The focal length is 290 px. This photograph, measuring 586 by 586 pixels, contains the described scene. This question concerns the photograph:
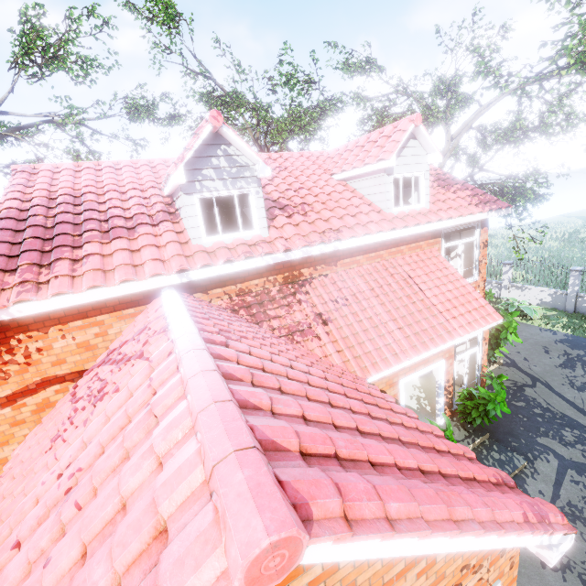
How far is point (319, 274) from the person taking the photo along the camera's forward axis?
861cm

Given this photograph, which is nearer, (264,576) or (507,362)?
(264,576)

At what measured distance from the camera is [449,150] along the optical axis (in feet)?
59.7

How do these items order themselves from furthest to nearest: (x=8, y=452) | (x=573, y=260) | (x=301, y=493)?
(x=573, y=260), (x=8, y=452), (x=301, y=493)

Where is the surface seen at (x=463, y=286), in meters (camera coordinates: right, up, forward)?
(5.63, 0.23, 9.66)

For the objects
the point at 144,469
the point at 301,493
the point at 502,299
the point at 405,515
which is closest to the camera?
the point at 301,493

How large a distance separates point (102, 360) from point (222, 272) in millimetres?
3037

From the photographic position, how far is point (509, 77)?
7809 millimetres

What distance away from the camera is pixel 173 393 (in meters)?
2.83

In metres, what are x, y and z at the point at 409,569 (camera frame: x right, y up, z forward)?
(1.00, -2.38, 2.52)

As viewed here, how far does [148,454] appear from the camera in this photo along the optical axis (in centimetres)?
234

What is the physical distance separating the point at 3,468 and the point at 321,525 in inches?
286

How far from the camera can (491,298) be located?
17.2 m

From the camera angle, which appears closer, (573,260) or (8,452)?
(8,452)

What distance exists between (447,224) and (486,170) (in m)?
7.76

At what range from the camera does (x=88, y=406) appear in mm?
4602

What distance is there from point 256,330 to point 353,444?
4192 millimetres

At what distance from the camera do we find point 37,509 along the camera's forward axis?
3080 millimetres

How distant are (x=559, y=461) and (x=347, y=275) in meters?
7.54

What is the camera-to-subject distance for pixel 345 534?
5.13ft

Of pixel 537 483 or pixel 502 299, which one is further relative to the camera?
pixel 502 299

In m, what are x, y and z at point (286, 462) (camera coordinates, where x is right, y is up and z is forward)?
(-0.05, -1.15, 1.98)

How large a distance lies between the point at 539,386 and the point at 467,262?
17.7ft
